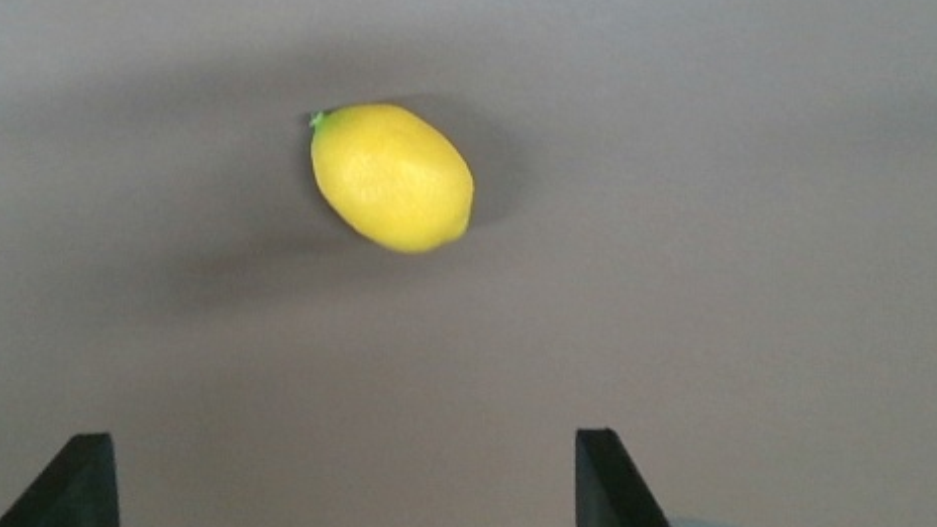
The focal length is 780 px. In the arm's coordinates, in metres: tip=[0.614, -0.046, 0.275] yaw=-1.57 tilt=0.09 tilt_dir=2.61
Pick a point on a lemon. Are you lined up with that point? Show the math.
Lemon: at (390, 174)
Where the gripper would land: (392, 192)
Gap right in the picture ≈ 0.000 m
Gap up in the picture ≈ 0.008 m
Picture right, in the arm's axes = (cos(yaw), sin(yaw)) = (cos(-1.57), sin(-1.57)) = (0.001, -1.000)
Picture up, in the arm's axes = (-sin(yaw), cos(yaw)) = (1.000, 0.001)
Move = gap right × picture right + gap up × picture up = 0.000 × (0.001, -1.000) + 0.008 × (1.000, 0.001) = (0.008, 0.000) m
Goal = tip + move = (0.614, -0.046) + (0.008, 0.000) = (0.622, -0.046) m
Distance to move = √(0.008² + 0.000²) = 0.008 m
Lined up (within 0.02 m)? 0.008 < 0.02, so yes
